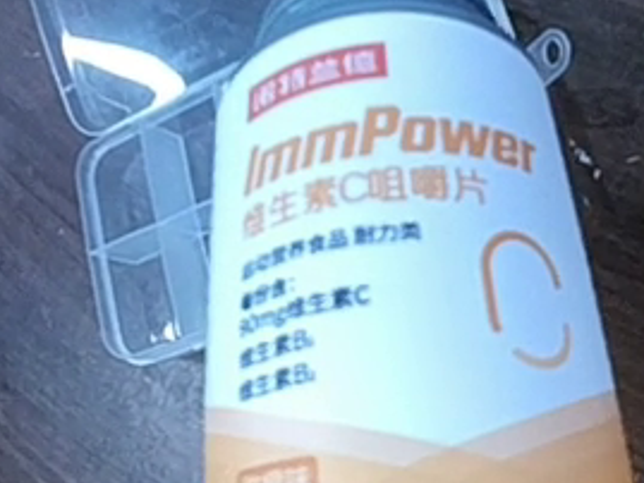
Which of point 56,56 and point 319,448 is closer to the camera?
point 319,448

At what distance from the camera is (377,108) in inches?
3.80

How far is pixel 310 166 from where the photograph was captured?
0.315ft

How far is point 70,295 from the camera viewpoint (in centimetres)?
24.7

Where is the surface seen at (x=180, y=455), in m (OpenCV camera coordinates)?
(-0.040, 0.060, 0.220)

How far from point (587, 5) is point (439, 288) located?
12.9cm

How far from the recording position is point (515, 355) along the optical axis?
0.269 feet

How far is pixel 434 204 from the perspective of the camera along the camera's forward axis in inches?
3.54

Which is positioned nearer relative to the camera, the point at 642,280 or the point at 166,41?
the point at 642,280

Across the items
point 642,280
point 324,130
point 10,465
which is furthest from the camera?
point 10,465

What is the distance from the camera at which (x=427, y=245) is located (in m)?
0.09

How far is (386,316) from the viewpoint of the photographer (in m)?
0.08

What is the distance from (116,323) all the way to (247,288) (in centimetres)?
14.4

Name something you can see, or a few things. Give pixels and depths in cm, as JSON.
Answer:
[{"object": "tilted ImmPower bottle", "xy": [408, 278], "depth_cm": 8.5}, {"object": "organizer box", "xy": [156, 216], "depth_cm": 22.6}]

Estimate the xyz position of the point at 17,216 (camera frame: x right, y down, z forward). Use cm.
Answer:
(-10.3, -0.6, 26.4)

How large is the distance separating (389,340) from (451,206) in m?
0.02

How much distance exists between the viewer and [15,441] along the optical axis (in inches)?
9.87
